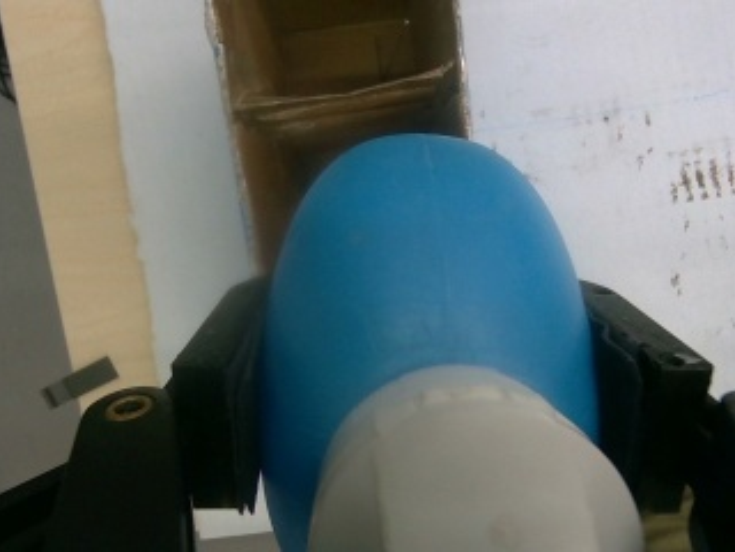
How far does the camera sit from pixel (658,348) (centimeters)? About 7.6 cm.
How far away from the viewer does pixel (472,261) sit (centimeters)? About 7.9 cm.
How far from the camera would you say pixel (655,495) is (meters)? About 0.077 m.
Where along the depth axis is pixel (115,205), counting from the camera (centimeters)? About 39.2 cm.
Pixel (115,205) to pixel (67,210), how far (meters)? About 0.041 m.
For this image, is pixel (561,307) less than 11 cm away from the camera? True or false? True.
